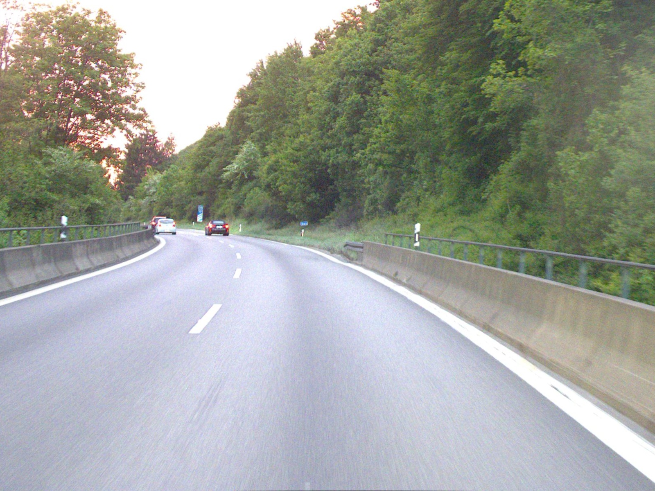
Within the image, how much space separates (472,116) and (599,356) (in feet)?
174

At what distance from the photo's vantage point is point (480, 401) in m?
11.9

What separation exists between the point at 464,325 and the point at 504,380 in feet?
20.6

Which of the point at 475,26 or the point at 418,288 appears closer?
the point at 418,288

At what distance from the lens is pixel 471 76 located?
64691 mm

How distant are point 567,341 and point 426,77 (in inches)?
2278

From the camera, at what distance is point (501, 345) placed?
671 inches

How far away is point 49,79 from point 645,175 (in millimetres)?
42845

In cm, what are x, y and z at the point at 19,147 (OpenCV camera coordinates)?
(-1655, -526, 7549)

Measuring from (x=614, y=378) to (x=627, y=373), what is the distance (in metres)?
0.20

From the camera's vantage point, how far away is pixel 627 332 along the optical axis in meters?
12.4

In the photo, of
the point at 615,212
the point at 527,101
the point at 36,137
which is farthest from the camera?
the point at 36,137

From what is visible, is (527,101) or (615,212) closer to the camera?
(615,212)

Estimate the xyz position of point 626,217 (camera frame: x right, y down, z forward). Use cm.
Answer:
(837, -79, 3911)

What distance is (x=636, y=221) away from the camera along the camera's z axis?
3668cm

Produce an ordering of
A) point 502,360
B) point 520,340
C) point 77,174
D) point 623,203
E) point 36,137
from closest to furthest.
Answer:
point 502,360 → point 520,340 → point 623,203 → point 36,137 → point 77,174

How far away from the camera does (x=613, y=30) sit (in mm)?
46664

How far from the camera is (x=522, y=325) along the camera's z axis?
58.4 ft

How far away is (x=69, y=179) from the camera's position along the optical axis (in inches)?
3111

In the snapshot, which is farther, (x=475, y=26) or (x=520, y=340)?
(x=475, y=26)

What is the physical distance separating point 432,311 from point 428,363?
8.39m

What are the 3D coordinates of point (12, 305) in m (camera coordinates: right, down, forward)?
(-5.09, 0.96, 22.74)

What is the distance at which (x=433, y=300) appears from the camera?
25530 millimetres
